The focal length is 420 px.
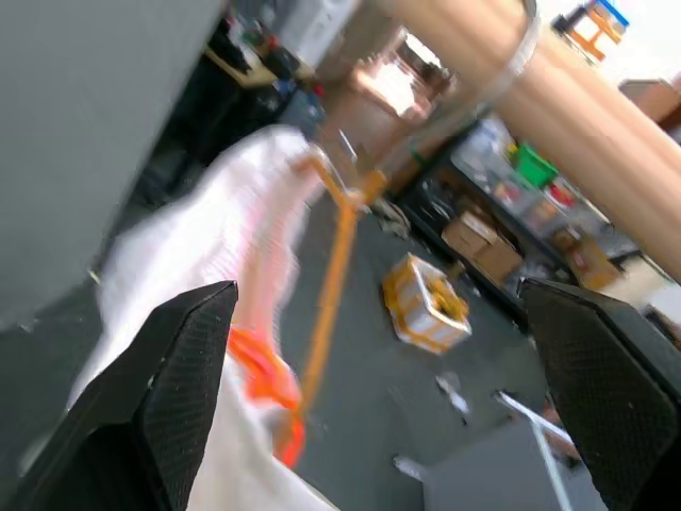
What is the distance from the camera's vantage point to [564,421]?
89mm

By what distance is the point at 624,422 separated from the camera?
0.226 ft

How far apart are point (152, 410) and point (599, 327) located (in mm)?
77

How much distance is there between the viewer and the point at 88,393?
0.064 metres

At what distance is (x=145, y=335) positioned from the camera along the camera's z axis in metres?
0.073

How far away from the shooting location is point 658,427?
2.43 inches

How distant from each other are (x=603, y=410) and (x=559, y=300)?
0.079 ft

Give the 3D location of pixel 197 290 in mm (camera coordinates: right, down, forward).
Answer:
(-32, 8, 98)

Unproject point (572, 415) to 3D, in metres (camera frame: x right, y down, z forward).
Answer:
(0.049, 0.033, 0.085)

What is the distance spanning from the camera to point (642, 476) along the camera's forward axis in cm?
6.6

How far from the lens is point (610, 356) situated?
0.237 ft

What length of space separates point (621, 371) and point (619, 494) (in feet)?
0.071

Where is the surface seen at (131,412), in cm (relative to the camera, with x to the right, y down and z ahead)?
(-2.8, 2.2, 5.8)

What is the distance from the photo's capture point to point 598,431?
76mm

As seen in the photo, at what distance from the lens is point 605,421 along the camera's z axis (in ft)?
0.242
